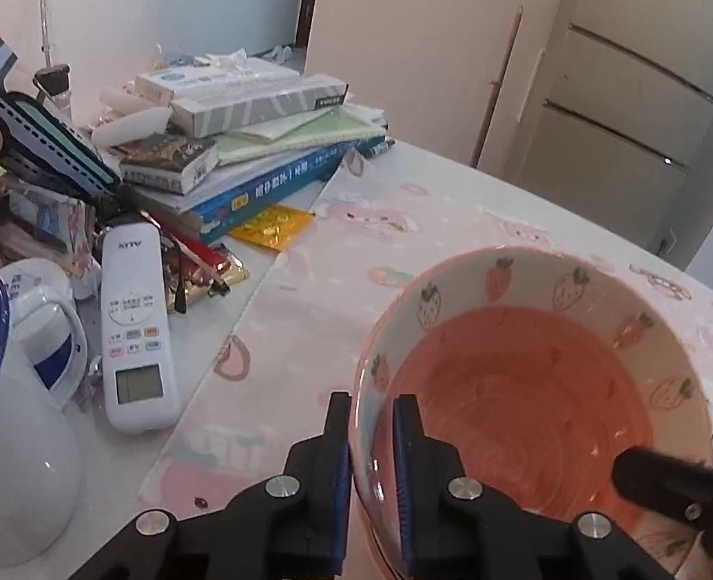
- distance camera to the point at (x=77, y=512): 146 mm
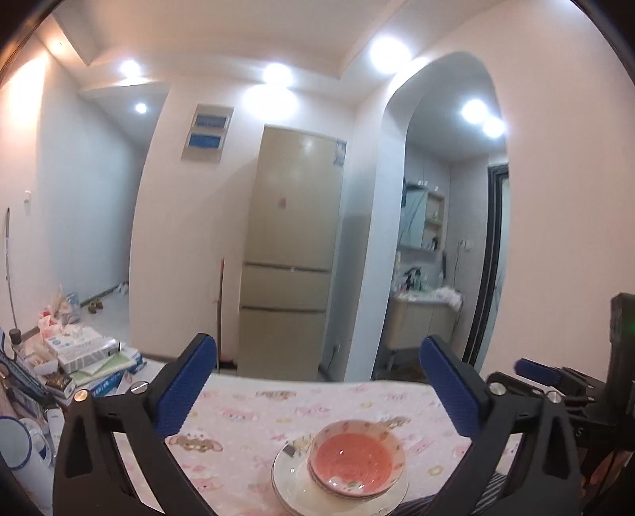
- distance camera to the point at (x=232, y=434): 353 mm
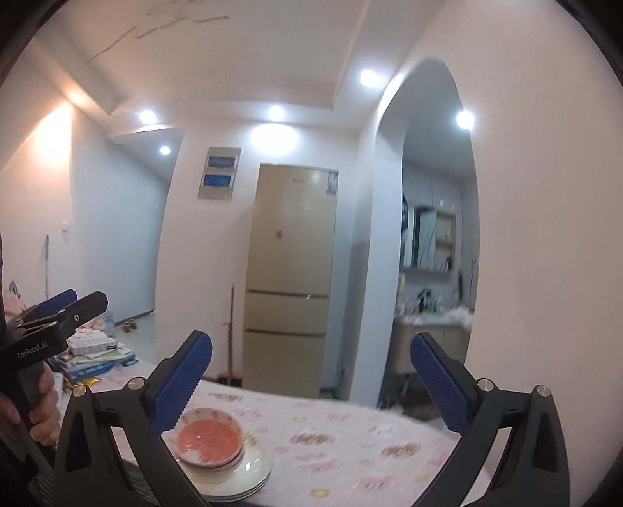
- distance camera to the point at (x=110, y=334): 2070 mm
